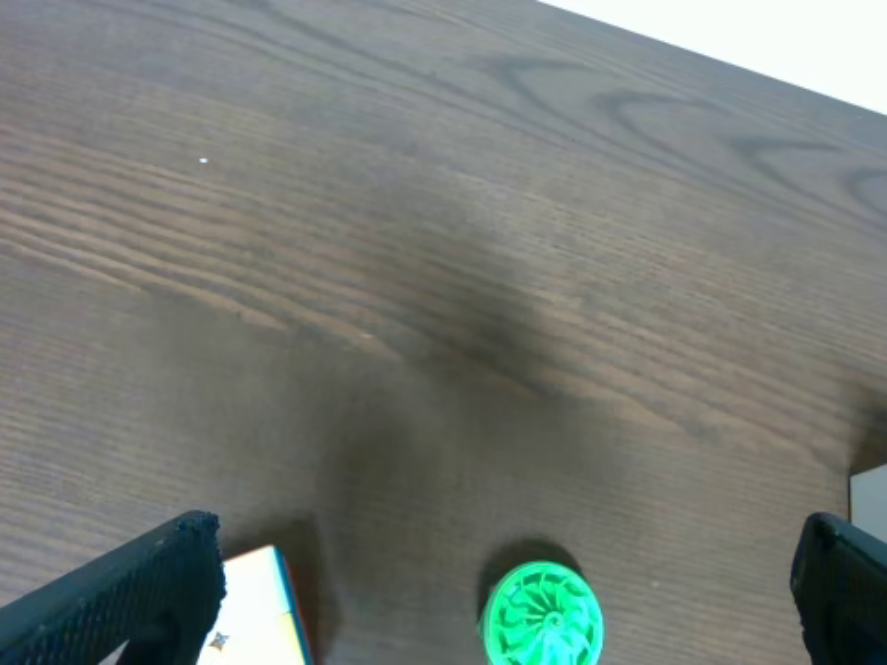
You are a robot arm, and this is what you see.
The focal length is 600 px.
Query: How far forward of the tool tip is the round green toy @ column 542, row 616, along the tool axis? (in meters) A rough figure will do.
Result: 0.10 meters
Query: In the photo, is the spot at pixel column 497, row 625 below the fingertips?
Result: yes
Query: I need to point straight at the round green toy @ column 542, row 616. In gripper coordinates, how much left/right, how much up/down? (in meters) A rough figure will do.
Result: 0.02 meters to the right, 0.15 meters down
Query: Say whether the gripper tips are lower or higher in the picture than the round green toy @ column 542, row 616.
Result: higher
